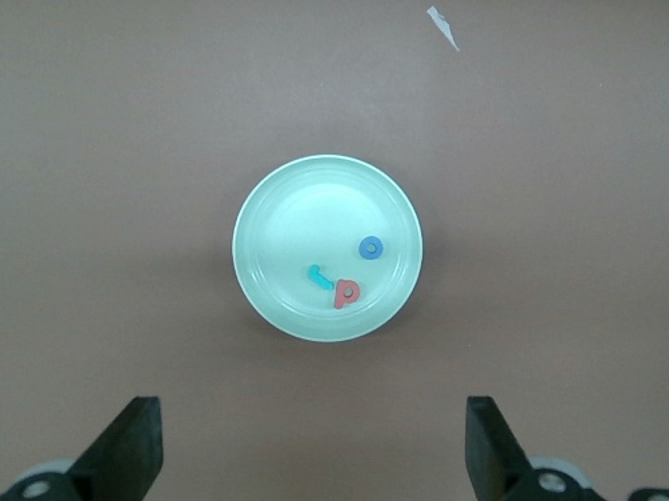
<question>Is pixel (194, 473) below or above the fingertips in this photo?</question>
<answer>Pixel (194, 473) appears below the fingertips in the photo.</answer>
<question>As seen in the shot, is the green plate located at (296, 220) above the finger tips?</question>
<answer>Yep.</answer>
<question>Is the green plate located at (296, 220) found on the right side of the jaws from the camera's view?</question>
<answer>Nope.</answer>
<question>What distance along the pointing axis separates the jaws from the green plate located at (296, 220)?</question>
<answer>The green plate located at (296, 220) is 39.7 cm ahead.</answer>
